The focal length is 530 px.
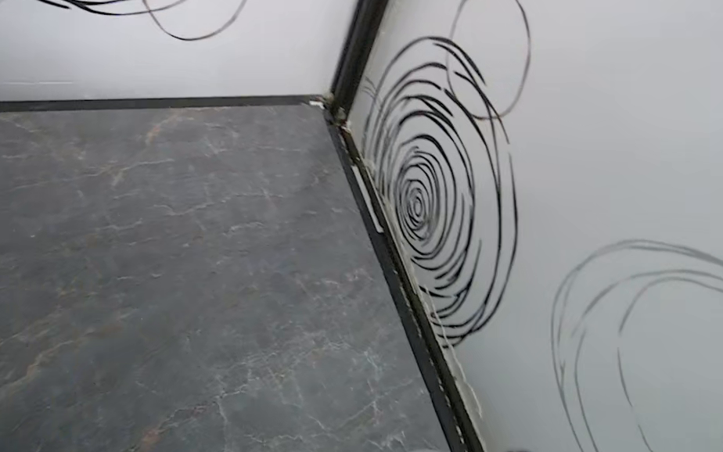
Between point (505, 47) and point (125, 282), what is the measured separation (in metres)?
0.403

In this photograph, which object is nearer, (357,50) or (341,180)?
(341,180)

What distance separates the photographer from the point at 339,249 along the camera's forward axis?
1.907ft

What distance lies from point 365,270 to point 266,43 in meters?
0.306

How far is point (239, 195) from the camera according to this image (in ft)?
1.906

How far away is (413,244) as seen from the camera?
64.5 cm

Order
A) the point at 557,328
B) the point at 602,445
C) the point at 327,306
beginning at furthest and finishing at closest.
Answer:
the point at 327,306 > the point at 557,328 > the point at 602,445

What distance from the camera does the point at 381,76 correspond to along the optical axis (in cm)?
68.2

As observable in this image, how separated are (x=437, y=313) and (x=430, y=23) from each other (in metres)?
0.298

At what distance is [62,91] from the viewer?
602mm

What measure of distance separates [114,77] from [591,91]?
0.529m

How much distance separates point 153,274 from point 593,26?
42.2 centimetres

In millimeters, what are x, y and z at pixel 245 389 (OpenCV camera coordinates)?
(-105, 133, 463)

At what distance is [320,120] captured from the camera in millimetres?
691

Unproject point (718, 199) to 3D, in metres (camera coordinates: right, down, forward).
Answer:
(0.201, -0.016, 0.330)

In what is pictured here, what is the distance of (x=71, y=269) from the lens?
0.472 m

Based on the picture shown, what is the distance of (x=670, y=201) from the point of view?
35.6 centimetres

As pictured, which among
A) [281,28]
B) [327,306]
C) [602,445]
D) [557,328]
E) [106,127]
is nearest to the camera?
[602,445]

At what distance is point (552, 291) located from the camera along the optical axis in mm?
454

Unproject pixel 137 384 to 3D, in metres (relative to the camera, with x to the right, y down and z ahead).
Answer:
(-0.192, 0.125, 0.436)

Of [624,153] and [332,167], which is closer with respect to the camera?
[624,153]

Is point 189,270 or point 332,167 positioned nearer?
point 189,270

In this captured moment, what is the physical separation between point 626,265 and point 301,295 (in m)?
0.284
